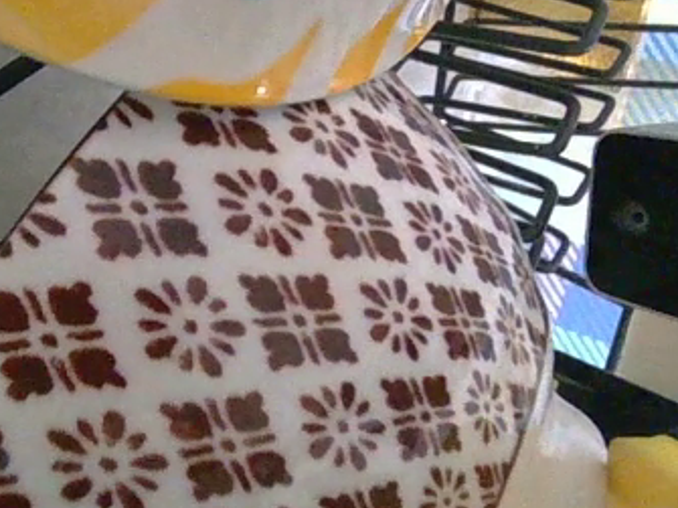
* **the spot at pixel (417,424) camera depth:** 0.072 m
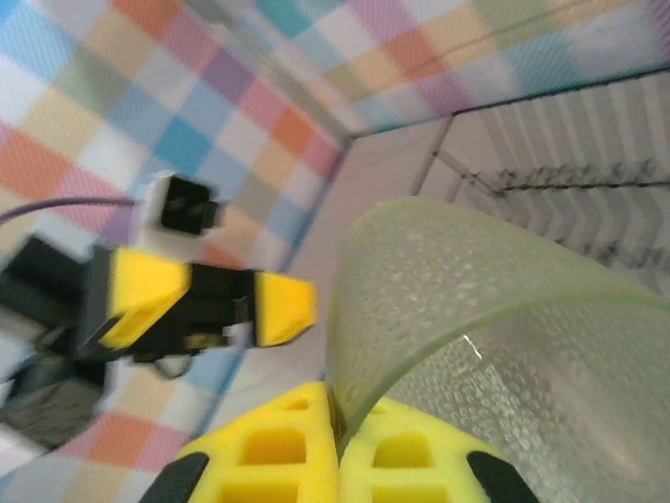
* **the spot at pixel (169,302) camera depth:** 0.210 m
